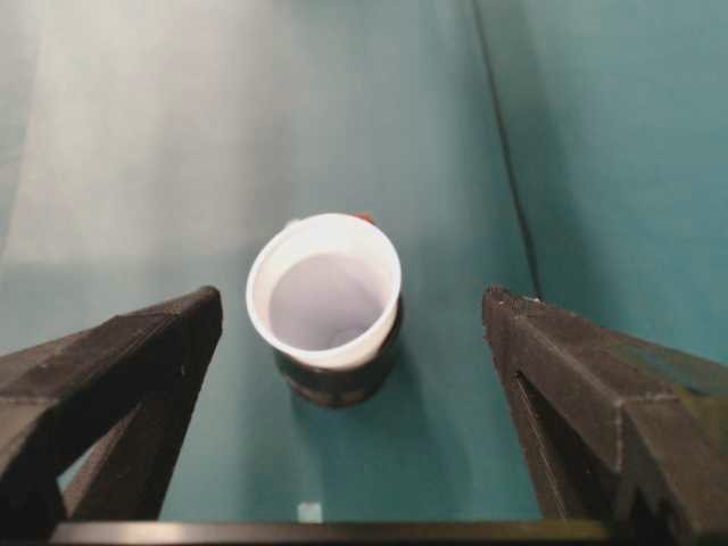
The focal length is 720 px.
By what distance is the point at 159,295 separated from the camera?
17.53 inches

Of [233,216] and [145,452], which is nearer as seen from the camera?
[145,452]

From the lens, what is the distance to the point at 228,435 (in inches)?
15.87

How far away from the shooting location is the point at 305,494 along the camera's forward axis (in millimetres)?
389

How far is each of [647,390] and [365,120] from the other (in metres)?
0.469

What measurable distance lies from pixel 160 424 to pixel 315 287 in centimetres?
29.6

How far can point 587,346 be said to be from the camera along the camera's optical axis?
0.085m

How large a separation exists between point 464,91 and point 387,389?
0.245 meters

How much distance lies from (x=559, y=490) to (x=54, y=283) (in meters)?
0.420

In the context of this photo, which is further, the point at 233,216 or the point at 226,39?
the point at 226,39

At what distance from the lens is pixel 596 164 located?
50.3 centimetres

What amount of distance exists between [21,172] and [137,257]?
0.114 meters

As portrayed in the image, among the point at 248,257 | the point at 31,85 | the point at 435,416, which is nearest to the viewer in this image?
the point at 435,416

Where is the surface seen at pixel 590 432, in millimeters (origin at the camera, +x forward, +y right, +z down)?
(77, 23, 14)

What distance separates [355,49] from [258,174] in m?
0.139

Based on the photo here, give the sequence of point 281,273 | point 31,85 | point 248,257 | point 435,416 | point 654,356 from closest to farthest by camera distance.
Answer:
point 654,356 < point 281,273 < point 435,416 < point 248,257 < point 31,85

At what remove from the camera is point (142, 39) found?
550mm

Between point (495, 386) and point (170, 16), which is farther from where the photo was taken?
point (170, 16)

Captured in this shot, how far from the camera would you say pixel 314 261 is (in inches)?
15.29

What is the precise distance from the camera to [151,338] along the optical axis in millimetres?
91

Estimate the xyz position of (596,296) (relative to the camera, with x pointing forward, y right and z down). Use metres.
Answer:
(0.454, 0.139, -0.006)

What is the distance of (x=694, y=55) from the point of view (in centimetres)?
55.7

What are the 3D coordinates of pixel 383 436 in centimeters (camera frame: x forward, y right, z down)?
(40.6, 0.3, 7.4)
